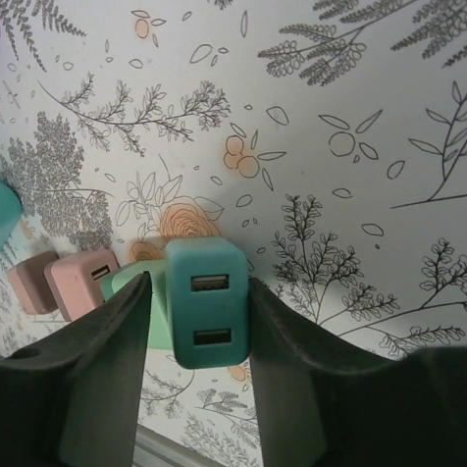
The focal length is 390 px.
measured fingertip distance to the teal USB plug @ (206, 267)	2.2 cm.
